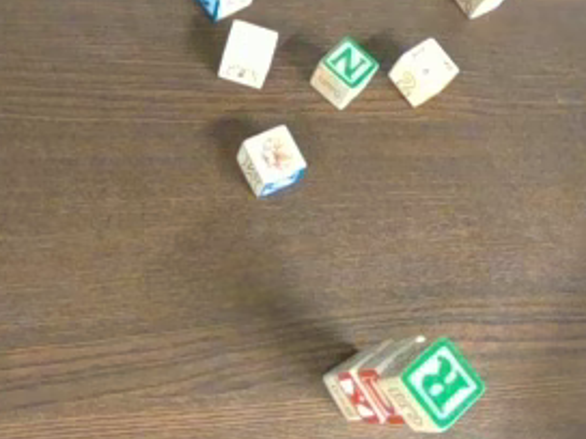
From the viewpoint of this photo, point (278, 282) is 435 millimetres away.
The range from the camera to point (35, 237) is 410 millimetres.
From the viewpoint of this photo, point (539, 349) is 461 millimetres away.
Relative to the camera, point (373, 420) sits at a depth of 381 millimetres.
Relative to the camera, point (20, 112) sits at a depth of 430 millimetres.
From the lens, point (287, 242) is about 444 millimetres away.
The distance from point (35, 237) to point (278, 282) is 147 millimetres.
